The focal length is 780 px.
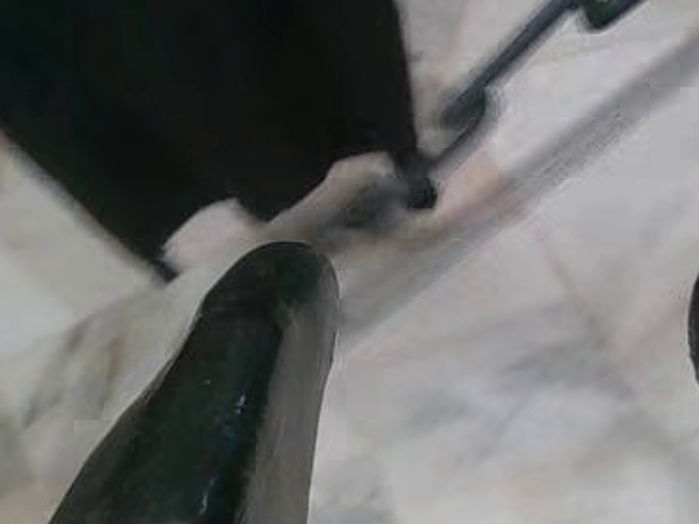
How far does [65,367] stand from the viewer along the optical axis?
39.84 inches

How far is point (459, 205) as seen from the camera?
0.930 meters

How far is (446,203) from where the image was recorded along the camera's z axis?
3.072ft

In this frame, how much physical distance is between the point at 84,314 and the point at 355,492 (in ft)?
1.401

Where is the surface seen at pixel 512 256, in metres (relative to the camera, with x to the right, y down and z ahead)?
(0.189, -0.007, 0.887)

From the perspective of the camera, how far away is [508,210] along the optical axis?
908 mm

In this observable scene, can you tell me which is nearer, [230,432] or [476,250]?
[230,432]

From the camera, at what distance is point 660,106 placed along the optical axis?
89.6 centimetres

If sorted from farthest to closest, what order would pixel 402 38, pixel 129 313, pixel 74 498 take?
pixel 129 313
pixel 402 38
pixel 74 498

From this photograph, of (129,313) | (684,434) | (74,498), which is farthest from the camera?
(129,313)

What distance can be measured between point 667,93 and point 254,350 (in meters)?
0.941

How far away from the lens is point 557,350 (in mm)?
837

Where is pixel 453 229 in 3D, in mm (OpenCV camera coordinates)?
(125, -39, 920)

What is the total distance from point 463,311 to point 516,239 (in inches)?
4.15

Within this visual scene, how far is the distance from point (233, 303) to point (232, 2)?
491 millimetres

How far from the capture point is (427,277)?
2.982 ft

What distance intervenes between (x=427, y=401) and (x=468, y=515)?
12.5cm

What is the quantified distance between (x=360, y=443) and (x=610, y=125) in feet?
1.562

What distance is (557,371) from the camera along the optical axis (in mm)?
829

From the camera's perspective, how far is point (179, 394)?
0.069 m

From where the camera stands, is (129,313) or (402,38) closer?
(402,38)

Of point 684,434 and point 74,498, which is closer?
point 74,498

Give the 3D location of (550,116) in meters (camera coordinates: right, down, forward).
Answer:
(0.250, -0.182, 0.936)
